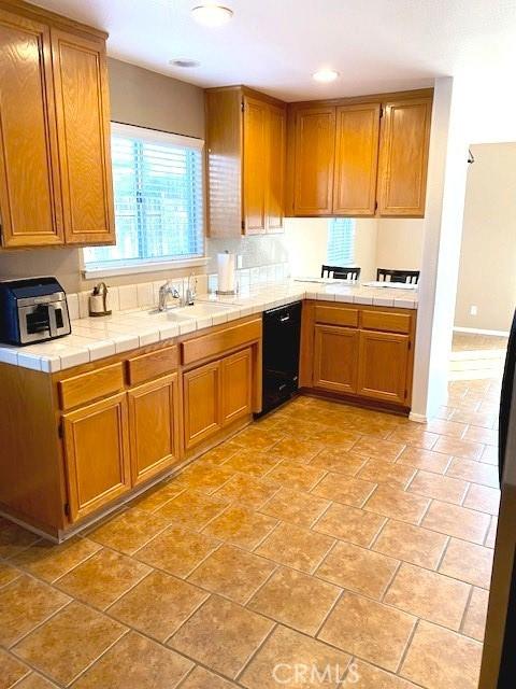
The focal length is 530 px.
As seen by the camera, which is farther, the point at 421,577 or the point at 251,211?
the point at 251,211

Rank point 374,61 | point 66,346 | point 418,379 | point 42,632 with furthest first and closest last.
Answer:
point 418,379 → point 374,61 → point 66,346 → point 42,632

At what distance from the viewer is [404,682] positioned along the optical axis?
1741 mm

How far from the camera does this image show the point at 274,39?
8.90 feet

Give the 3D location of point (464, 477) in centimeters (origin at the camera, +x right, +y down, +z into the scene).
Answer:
(124, 79, 316)

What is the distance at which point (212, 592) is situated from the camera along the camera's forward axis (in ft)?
7.10

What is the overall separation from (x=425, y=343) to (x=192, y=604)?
248cm

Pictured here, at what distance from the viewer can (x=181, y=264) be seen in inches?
149

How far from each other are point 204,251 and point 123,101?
3.93 feet

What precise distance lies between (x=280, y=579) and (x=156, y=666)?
24.8 inches

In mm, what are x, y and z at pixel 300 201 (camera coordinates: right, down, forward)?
(357, -1199, 4449)

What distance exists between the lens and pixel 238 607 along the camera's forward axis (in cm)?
208

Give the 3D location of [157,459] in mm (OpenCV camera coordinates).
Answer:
(-559, 636, 2938)

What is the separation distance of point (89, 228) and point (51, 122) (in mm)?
525

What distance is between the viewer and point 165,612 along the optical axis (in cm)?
205

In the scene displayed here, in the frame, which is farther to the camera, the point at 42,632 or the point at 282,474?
the point at 282,474

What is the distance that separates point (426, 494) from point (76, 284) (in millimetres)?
2315

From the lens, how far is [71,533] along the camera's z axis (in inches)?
100

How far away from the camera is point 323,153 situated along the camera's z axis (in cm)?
425

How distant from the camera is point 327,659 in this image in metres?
1.83

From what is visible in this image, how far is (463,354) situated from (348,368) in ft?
7.67

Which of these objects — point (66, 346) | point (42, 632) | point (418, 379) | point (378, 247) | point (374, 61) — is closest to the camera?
point (42, 632)

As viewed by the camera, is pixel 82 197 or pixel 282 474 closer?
pixel 82 197
